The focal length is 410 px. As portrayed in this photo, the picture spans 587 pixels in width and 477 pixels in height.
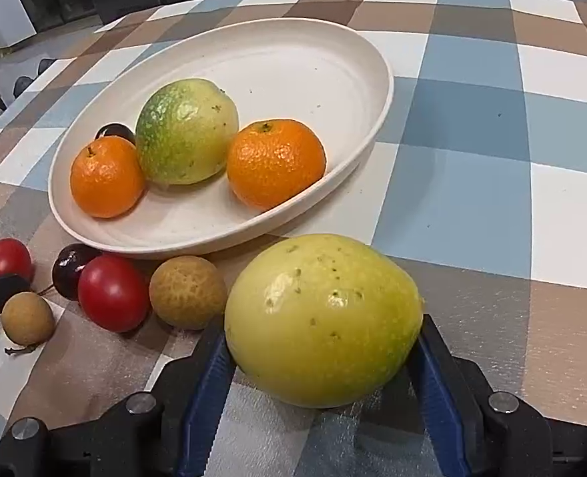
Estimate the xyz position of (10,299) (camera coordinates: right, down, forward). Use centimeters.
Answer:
(-13.0, 2.9, 15.3)

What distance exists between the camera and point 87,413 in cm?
13.8

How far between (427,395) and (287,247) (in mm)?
50

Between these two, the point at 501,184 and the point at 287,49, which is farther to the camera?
the point at 287,49

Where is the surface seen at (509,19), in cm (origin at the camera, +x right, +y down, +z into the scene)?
(16.7, -17.2, 25.5)

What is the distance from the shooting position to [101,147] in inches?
7.01

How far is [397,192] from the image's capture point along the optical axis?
174 mm

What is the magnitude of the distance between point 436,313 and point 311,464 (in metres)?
0.07

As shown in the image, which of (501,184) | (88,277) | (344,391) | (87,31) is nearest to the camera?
(344,391)

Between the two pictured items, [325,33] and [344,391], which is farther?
[325,33]

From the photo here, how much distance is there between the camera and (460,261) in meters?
0.15

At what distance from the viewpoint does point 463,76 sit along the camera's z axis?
218 millimetres

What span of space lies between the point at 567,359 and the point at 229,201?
0.502ft

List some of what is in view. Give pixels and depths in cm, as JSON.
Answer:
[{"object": "big yellow fruit", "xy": [322, 318], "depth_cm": 8.9}, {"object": "white plate", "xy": [335, 77], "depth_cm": 22.8}, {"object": "green fruit", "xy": [187, 132], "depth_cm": 16.4}]

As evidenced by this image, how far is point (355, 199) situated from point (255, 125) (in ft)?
0.17

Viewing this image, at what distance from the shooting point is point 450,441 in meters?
0.07

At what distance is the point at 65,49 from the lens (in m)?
2.11

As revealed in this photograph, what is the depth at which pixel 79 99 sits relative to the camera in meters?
0.32
